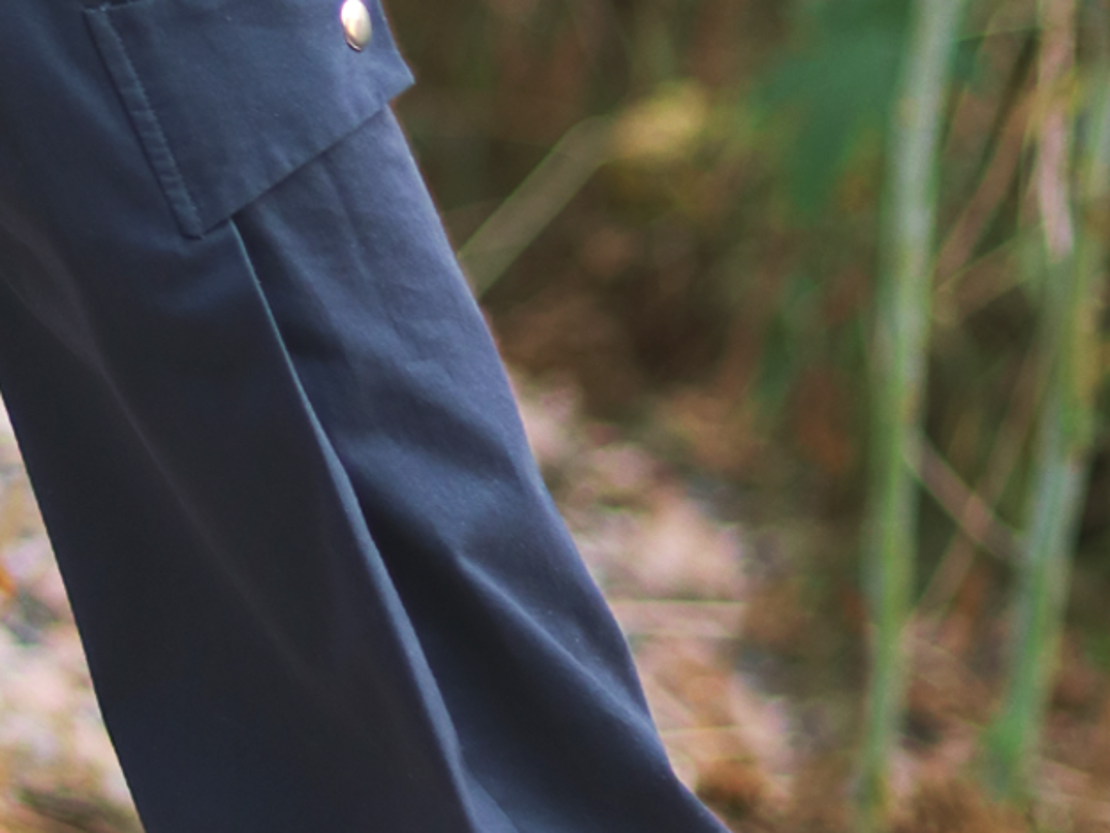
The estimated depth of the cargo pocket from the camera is 1.092 m.
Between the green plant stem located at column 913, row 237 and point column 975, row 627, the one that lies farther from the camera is point column 975, row 627.
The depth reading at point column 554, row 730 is 1.135 m.
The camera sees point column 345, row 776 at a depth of 1.133 m.
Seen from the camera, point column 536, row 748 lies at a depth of 1.138 m.
